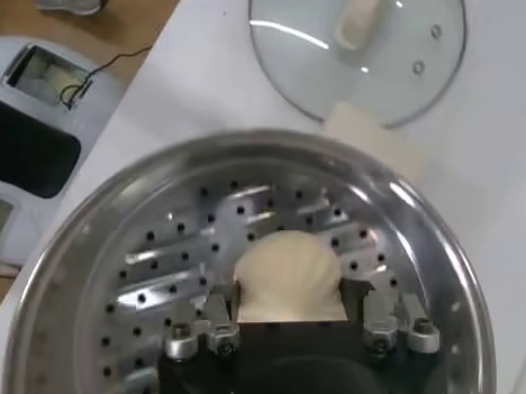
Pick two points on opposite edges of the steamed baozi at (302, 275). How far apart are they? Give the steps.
Real span ≈ 6.8 cm
Edges: (234, 279), (340, 273)
Span in pixels = √((340 - 234)² + (279 - 273)²) = 106 px
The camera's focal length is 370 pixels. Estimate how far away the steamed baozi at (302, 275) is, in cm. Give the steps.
Distance = focal length × real span / span in pixels = 370 × 6.8 / 106 = 23.7 cm
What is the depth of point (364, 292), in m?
0.213
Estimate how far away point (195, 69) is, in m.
0.440
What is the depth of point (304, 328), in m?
0.166
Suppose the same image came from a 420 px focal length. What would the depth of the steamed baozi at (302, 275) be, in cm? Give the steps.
Distance = focal length × real span / span in pixels = 420 × 6.8 / 106 = 26.9 cm
